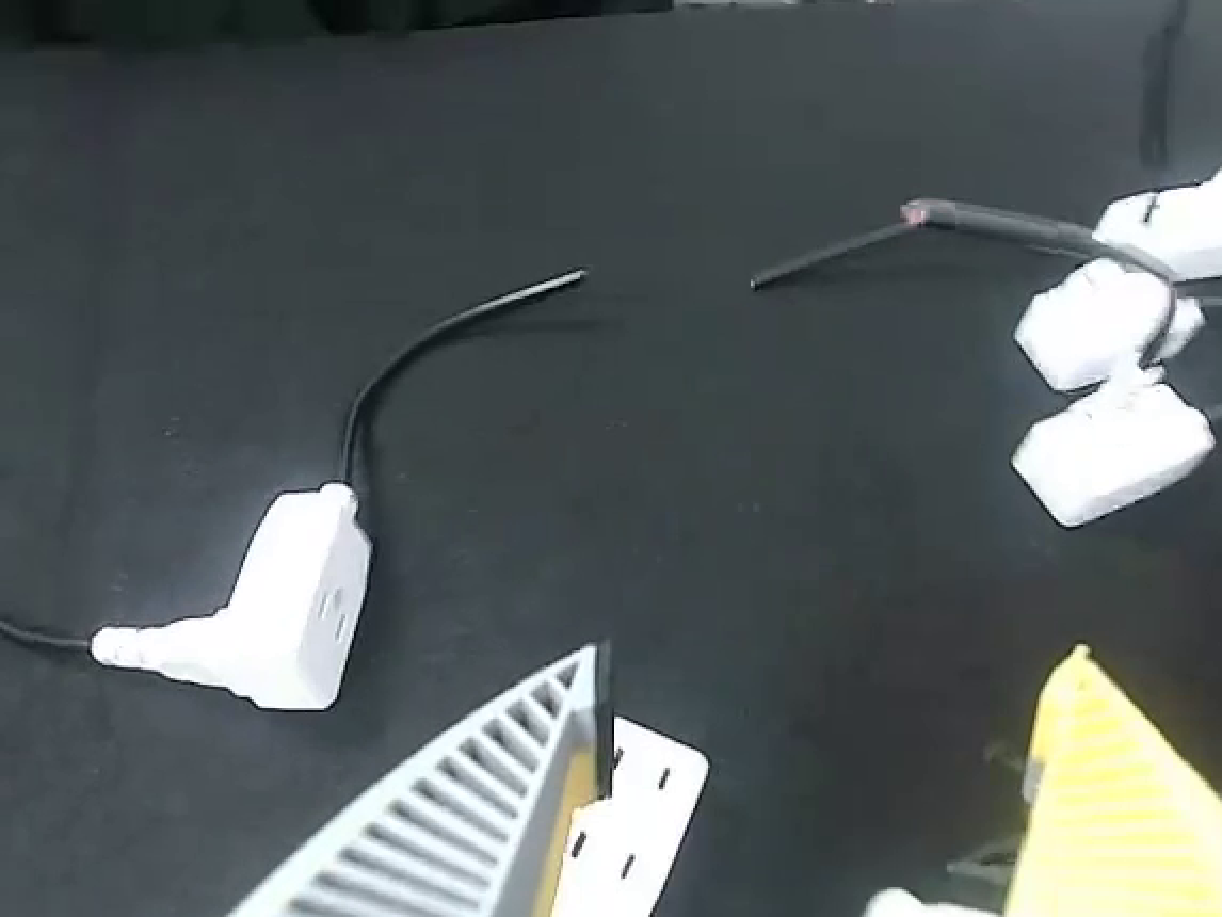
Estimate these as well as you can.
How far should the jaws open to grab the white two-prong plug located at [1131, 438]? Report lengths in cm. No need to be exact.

5 cm

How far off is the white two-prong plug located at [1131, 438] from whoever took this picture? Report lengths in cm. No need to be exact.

28 cm

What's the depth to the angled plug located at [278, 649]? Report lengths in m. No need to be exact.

0.23 m

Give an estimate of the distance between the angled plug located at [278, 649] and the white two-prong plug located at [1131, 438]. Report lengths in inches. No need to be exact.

9 in

